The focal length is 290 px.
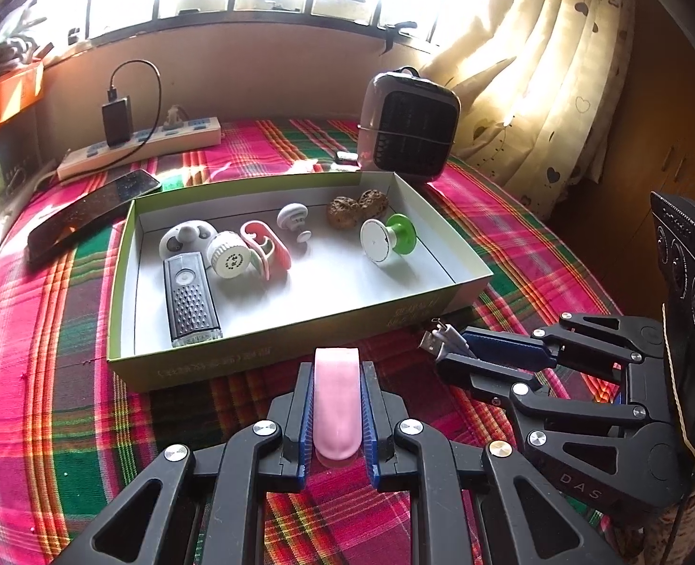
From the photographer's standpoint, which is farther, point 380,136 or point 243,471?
point 380,136

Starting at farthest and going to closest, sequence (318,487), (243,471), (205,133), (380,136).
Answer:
(205,133) → (380,136) → (318,487) → (243,471)

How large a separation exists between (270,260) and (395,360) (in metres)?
0.103

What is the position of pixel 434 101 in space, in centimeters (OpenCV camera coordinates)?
(9.9, -20.4, 27.3)

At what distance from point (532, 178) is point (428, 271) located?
779 mm

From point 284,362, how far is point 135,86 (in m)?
0.545

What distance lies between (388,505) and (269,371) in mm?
96

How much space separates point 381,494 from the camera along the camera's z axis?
11.5 centimetres

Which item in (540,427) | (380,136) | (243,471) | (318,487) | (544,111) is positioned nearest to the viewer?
(243,471)

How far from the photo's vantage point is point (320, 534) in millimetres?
96

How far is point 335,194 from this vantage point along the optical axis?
0.867ft

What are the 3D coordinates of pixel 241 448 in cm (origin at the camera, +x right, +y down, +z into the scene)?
(-2.8, 4.4, 6.5)

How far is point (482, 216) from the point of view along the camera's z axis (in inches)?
13.40

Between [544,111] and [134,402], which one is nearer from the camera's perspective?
[134,402]

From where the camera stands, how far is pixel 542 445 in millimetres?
77

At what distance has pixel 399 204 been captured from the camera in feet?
0.905

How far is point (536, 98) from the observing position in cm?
51.9

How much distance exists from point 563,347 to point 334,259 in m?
0.167

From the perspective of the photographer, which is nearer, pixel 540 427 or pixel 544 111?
pixel 540 427

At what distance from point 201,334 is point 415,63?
2.126 ft

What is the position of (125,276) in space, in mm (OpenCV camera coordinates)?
(-137, -5, 143)

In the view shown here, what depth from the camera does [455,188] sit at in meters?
0.381

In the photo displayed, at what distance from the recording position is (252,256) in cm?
18.6
